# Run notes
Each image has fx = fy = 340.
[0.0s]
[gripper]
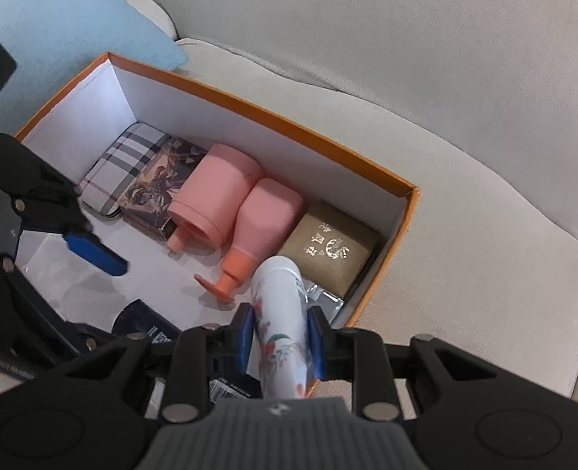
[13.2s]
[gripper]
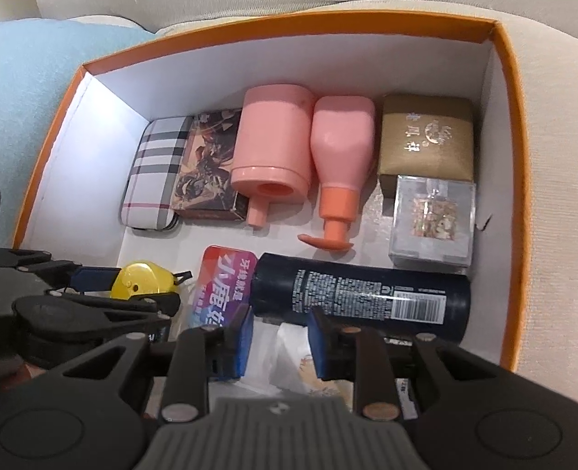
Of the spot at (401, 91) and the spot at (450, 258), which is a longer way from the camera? The spot at (401, 91)
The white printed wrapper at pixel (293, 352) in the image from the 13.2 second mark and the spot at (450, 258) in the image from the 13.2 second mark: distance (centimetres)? ~11.3 cm
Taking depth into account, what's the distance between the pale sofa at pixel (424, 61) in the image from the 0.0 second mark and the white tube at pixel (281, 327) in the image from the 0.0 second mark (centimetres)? ~36.1 cm
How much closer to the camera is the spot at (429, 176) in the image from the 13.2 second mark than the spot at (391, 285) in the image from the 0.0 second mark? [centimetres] 6.8 cm
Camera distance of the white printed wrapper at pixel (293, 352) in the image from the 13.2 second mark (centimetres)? ~21.6 cm
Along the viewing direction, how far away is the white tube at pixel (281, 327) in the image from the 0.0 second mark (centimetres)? ~12.4 cm
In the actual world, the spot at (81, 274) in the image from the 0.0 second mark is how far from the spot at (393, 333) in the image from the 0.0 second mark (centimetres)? ~27.1 cm
